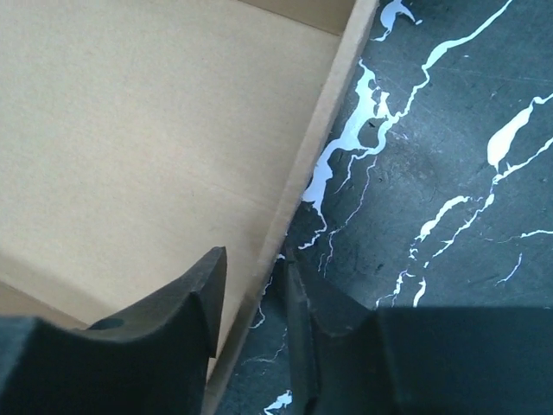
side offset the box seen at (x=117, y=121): Left by 6.6 cm.
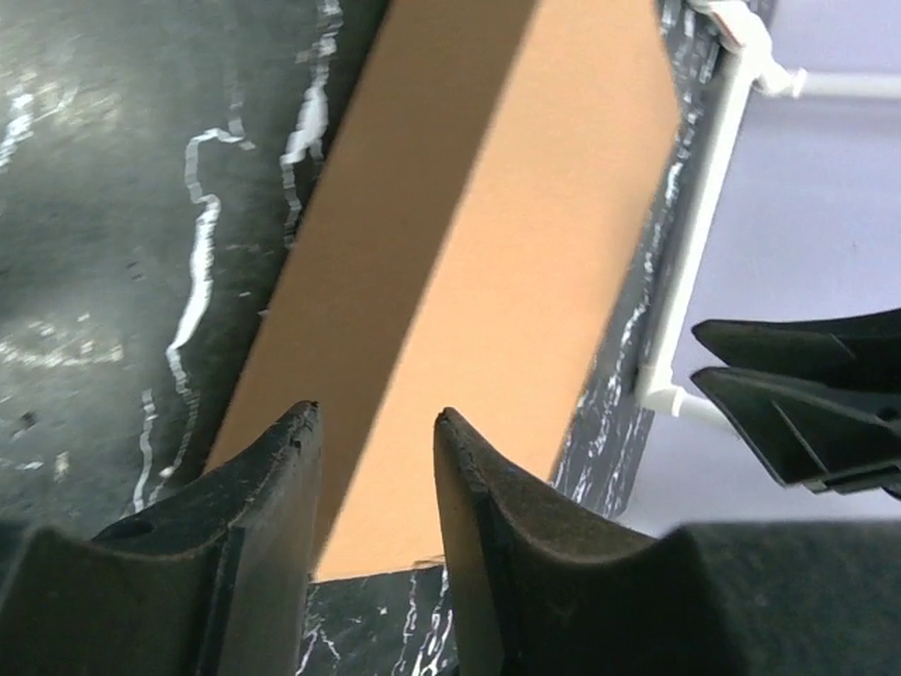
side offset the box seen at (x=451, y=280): Right by 2.4 cm.
